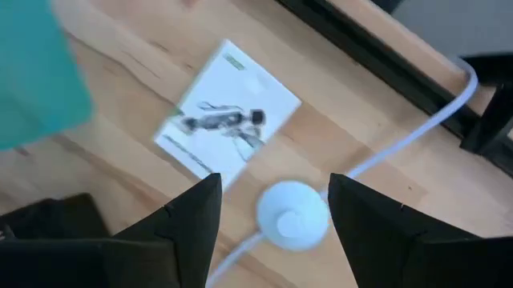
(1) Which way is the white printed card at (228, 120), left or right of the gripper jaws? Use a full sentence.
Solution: In this image, the white printed card at (228, 120) sits on the gripper's left.
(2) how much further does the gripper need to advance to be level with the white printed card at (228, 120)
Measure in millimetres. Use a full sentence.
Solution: In the pointing direction, the distance still to close between the jaws and the white printed card at (228, 120) is 130mm.
